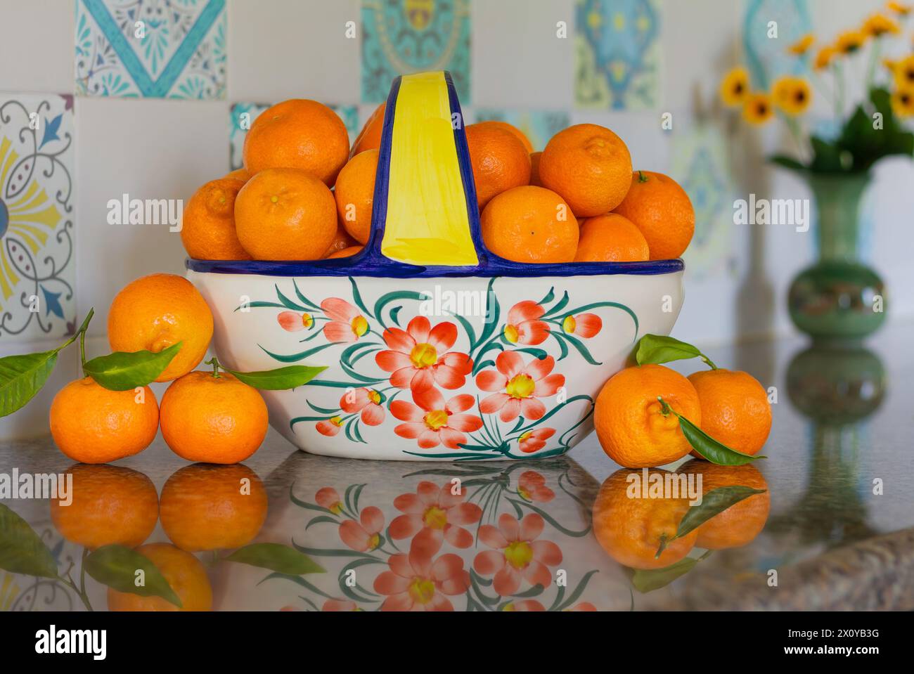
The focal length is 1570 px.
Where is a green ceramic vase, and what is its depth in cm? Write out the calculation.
Location: (837, 268)
Opposite edges: (837, 340), (839, 176)
Apparent span = sqrt((839 - 837)**2 + (340 - 176)**2) = 164 px
Actual span ~ 16.7 cm
Depth = focal length * actual span / apparent span = 1570 * 16.7 / 164 = 159.9 cm
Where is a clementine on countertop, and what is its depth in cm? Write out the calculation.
Location: (162, 320)
Opposite edges: (114, 299), (209, 342)
Apparent span = sqrt((209 - 114)**2 + (342 - 299)**2) = 104 px
Actual span ~ 5.7 cm
Depth = focal length * actual span / apparent span = 1570 * 5.7 / 104 = 86.0 cm
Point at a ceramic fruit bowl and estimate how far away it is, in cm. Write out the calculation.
Location: (436, 317)
Opposite edges: (191, 280), (666, 332)
Apparent span = sqrt((666 - 191)**2 + (332 - 280)**2) = 478 px
Actual span ~ 26.2 cm
Depth = focal length * actual span / apparent span = 1570 * 26.2 / 478 = 86.1 cm
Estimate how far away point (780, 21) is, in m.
1.642
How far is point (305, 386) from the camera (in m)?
0.870
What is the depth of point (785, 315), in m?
1.668
